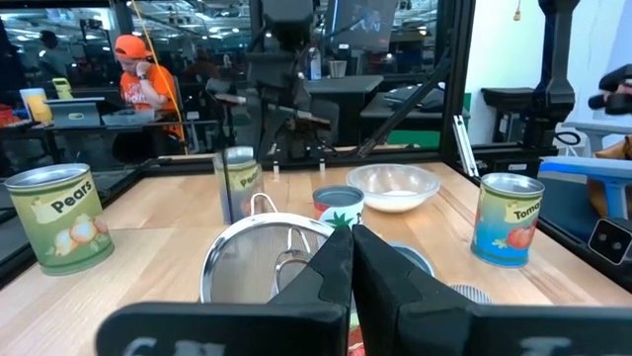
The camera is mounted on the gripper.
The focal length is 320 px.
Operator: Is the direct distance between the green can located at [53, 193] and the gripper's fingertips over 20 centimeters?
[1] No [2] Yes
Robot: 2
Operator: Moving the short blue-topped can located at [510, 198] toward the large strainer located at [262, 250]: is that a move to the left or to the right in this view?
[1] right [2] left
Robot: 2
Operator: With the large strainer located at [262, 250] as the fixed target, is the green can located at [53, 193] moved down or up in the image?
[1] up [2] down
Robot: 2
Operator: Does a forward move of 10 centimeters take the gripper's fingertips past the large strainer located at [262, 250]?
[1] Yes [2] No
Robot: 2
